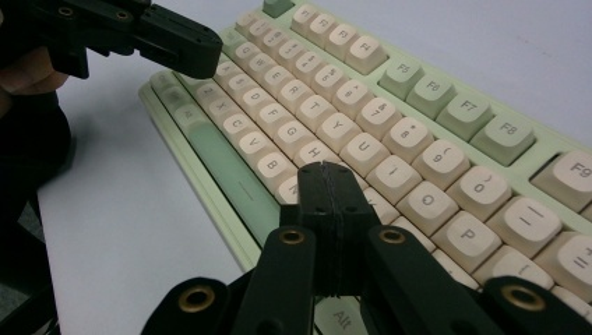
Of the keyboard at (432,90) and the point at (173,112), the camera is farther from the point at (173,112).
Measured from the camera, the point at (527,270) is 10.3cm away.
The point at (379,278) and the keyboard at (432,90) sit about 11.6cm from each other.
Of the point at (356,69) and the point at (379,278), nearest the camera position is the point at (379,278).
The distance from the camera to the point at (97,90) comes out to 27.0cm.
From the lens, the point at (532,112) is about 17.3cm away.
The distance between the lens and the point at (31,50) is 16.6cm.
